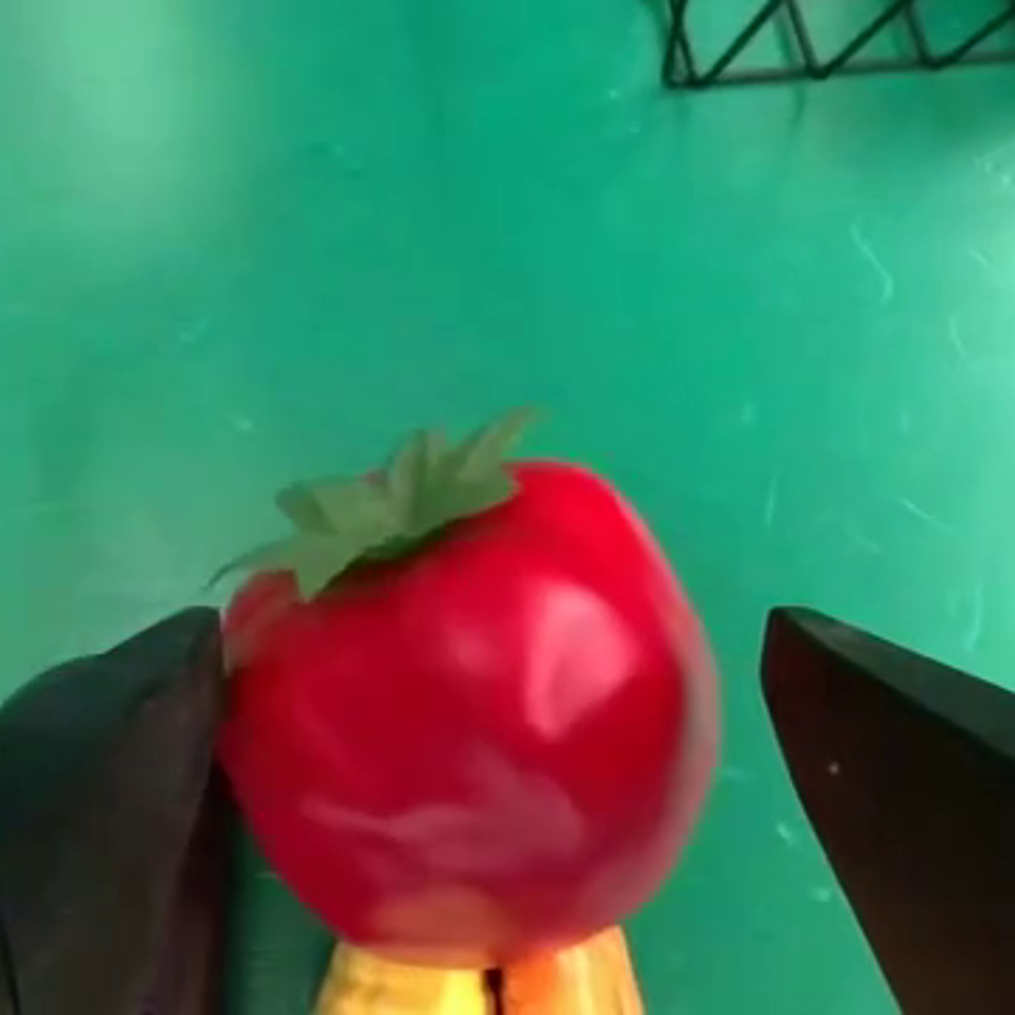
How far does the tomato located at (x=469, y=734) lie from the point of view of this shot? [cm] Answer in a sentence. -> From the viewpoint of this photo, the tomato located at (x=469, y=734) is 9.8 centimeters away.
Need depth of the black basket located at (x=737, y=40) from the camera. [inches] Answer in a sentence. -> The black basket located at (x=737, y=40) is at a depth of 8.2 inches.
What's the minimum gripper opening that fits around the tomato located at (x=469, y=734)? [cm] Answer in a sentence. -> The tomato located at (x=469, y=734) is approximately 5.9 centimeters in width.
